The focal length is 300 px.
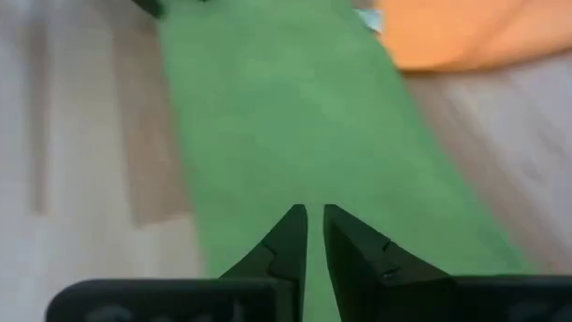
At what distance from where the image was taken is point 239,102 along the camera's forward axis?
198 millimetres

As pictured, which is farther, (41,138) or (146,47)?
(146,47)

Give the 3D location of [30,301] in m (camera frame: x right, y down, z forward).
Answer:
(-0.124, 0.068, 0.144)

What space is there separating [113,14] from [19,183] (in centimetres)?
14.8

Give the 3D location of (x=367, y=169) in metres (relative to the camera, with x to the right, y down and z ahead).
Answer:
(0.048, 0.005, 0.178)

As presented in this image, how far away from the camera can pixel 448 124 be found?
7.64 inches

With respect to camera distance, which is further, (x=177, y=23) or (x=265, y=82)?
(x=177, y=23)

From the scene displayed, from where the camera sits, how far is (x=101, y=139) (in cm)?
18.6

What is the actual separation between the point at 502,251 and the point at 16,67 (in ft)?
1.09

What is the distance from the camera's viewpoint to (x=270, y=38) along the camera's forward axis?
0.742ft

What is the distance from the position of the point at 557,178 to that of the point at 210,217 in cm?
20.3

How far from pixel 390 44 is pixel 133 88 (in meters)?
0.19

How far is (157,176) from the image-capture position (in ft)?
0.57

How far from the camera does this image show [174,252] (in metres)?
0.15

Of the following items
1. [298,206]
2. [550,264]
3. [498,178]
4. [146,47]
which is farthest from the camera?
[146,47]

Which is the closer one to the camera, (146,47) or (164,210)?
(164,210)

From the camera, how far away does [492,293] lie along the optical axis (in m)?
0.04

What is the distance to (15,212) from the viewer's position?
164 millimetres

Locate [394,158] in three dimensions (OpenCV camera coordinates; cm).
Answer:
(6.5, -0.2, 18.2)

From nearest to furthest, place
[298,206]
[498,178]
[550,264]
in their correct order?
[298,206]
[550,264]
[498,178]

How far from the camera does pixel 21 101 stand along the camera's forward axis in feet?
0.65

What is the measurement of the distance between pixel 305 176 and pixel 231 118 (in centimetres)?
6.2

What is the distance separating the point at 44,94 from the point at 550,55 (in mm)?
362
